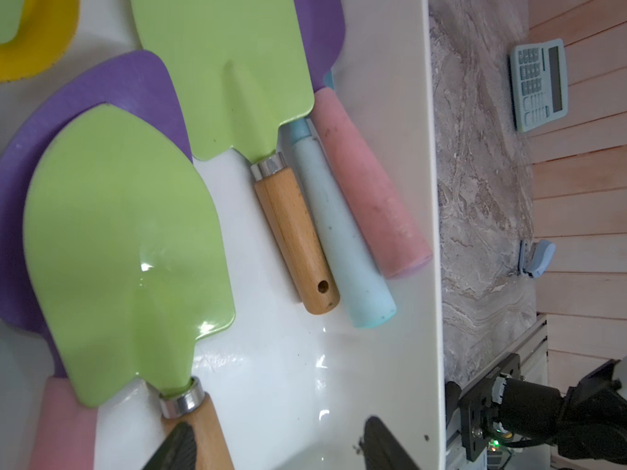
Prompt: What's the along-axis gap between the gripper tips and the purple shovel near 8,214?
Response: The purple shovel near 8,214 lies ahead of the gripper tips, along the gripper axis, by 2.8 cm.

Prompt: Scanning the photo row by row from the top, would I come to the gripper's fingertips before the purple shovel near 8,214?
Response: No.

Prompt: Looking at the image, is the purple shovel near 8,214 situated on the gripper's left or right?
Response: Relative to my fingers, the purple shovel near 8,214 is on my left.

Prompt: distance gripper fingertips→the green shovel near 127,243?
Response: The green shovel near 127,243 sits 8.0 cm from the gripper's fingertips.

